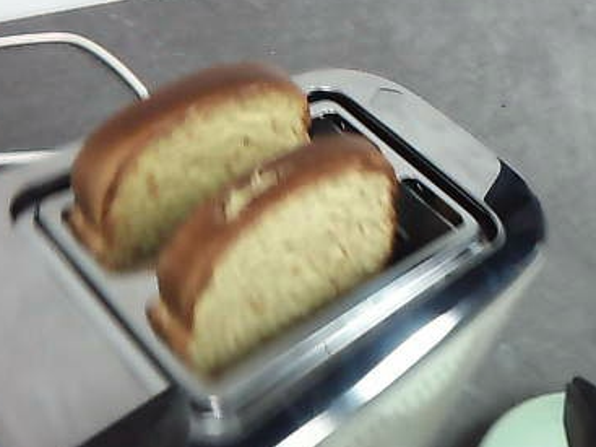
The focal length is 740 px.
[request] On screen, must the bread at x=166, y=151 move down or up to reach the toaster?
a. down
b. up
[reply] a
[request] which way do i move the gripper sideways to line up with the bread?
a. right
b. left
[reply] b
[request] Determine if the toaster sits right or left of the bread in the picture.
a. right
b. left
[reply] b
